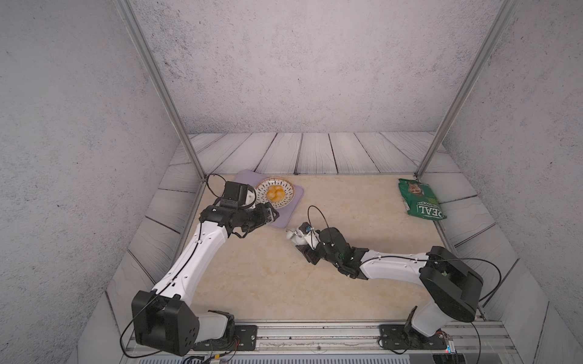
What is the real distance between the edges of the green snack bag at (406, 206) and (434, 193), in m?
0.186
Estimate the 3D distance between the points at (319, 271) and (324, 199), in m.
0.359
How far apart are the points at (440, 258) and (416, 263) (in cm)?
4.8
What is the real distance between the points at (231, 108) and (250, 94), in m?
0.111
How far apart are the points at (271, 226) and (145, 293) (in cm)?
61.5
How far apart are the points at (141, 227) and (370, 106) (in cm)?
99.5
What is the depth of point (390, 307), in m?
0.810
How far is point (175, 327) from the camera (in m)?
0.391
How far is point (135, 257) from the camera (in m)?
0.762
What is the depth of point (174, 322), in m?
0.391
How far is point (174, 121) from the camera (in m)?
0.989
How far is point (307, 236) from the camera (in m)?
0.732
